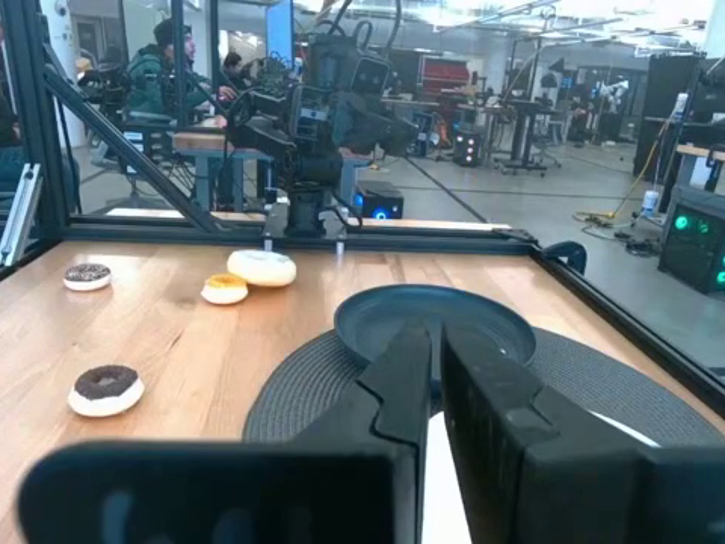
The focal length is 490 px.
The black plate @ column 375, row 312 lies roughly 40.2 centimetres from the fingertips.
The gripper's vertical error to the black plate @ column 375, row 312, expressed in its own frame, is 16.1 centimetres down.
